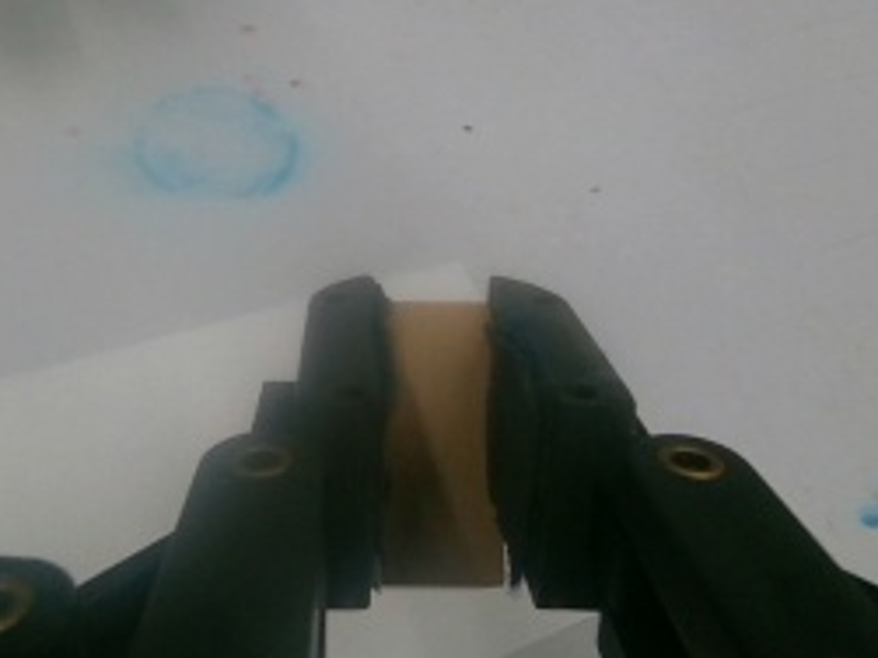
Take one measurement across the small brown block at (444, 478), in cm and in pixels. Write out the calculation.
Physical size ≈ 3.6 cm
Edge pixels: (444, 302), (444, 586)
Size in the image = 586 − 302 = 284 px
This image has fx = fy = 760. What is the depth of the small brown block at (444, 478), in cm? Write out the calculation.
Distance = focal length × physical size ÷ size in the image = 760 × 3.6 ÷ 284 = 9.6 cm
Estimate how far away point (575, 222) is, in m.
0.23
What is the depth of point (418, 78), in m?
0.25
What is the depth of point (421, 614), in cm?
16.8
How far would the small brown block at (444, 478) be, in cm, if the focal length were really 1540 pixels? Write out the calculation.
Distance = focal length × physical size ÷ size in the image = 1540 × 3.6 ÷ 284 = 19.5 cm
